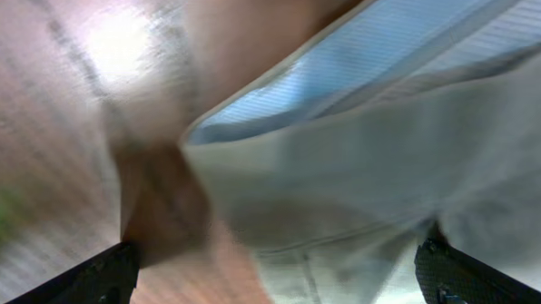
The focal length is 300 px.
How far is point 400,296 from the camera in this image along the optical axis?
11.6 cm

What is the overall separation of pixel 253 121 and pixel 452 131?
0.189 feet

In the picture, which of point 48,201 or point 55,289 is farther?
point 48,201

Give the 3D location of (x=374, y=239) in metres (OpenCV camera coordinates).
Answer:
(0.036, 0.030, 0.101)

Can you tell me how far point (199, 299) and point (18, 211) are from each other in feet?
0.21

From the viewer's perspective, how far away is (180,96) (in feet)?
0.25

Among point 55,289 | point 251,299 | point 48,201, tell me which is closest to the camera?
point 55,289

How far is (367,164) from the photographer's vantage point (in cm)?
8.7

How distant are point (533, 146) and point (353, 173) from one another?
0.186ft

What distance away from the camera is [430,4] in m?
0.07

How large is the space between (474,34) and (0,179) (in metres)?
0.13

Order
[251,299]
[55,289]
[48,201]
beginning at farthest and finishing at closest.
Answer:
[251,299] → [48,201] → [55,289]

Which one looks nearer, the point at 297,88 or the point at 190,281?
the point at 297,88

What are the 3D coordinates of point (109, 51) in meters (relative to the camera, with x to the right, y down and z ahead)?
(-0.038, -0.024, 0.069)

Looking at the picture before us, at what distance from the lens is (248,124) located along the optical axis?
0.264 feet

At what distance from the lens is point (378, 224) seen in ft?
0.32

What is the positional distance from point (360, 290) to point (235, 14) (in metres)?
0.11

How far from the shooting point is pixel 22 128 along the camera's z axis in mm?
76

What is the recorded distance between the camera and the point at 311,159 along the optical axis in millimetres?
85

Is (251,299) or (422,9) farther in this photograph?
(251,299)

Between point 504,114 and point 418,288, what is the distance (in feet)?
0.24

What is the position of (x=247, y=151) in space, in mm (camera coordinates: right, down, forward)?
(-6, 0, 84)

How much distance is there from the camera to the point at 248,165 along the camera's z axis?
0.09 metres
